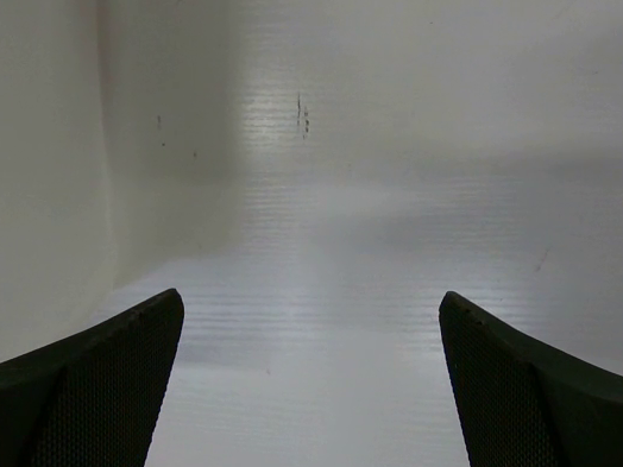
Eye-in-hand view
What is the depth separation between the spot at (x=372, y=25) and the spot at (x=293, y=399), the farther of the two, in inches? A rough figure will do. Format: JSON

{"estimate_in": 2}

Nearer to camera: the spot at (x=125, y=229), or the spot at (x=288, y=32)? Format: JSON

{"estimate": "spot at (x=288, y=32)"}

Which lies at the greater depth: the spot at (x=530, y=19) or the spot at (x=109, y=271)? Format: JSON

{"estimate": "spot at (x=109, y=271)"}

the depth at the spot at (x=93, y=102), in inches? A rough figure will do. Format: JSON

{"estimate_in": 9}

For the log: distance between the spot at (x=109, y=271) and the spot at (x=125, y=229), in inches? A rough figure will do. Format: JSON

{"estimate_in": 1}

